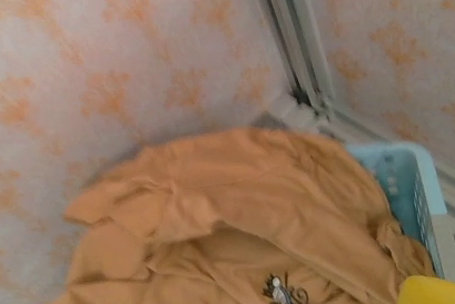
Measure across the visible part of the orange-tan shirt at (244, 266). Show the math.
Physical size ≈ 27.9 cm
Opposite edges: (70, 266), (431, 266)
Size in the image = 431 - 70 = 361 px
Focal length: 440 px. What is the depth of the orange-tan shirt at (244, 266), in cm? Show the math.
Distance = focal length · physical size / size in the image = 440 · 27.9 / 361 = 34.0 cm
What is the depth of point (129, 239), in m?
0.330
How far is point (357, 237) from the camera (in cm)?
32.1
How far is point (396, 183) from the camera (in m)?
0.373
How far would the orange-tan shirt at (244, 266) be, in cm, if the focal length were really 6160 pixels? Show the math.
Distance = focal length · physical size / size in the image = 6160 · 27.9 / 361 = 476.1 cm
